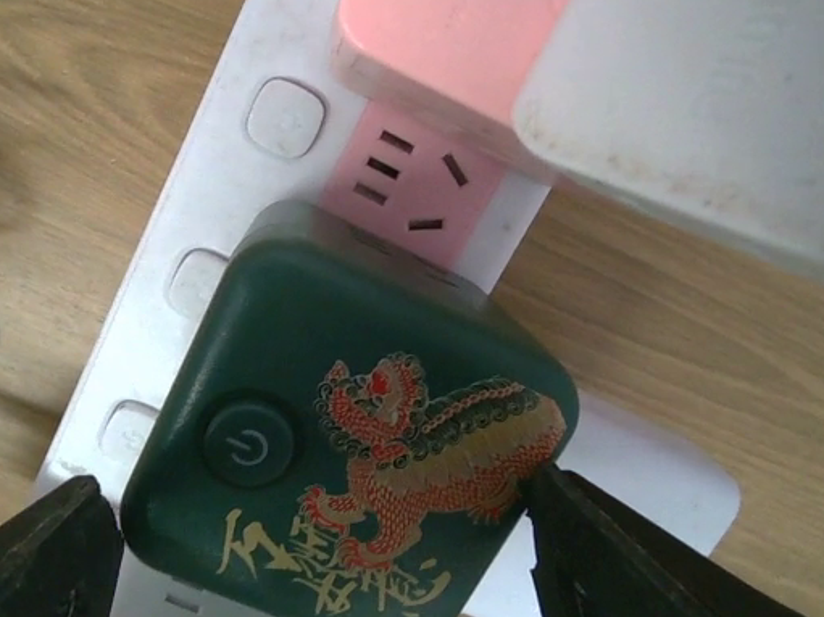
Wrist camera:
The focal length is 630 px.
<question>If the image is given a quarter turn counterclockwise, would the socket at 226,210 end up above or below the pink adapter at 449,15?</question>
<answer>below</answer>
<question>After a 90-degree counterclockwise rotation of the image, is the socket at 226,210 positioned above or below the dark green plug at 352,451?</question>
<answer>below</answer>
<question>Suppose the dark green plug at 352,451 and the socket at 226,210 were aligned directly in front of the lens, one behind the other. Which would hide the other, the socket at 226,210 or the dark green plug at 352,451?</question>
<answer>the dark green plug</answer>
<question>Using a camera frame where z increases straight out from the lens, is the z value of the socket at 226,210 larger than that of the pink adapter at 449,15?</question>
<answer>yes</answer>
<question>If you read the image row by row starting at the top edge, which of the socket at 226,210 or the pink adapter at 449,15 comes up first?</question>
<answer>the pink adapter</answer>
<question>Using the usual image convention with the origin at the top-left corner, which has a smaller row index: the dark green plug at 352,451 or the socket at 226,210?</question>
<answer>the socket</answer>
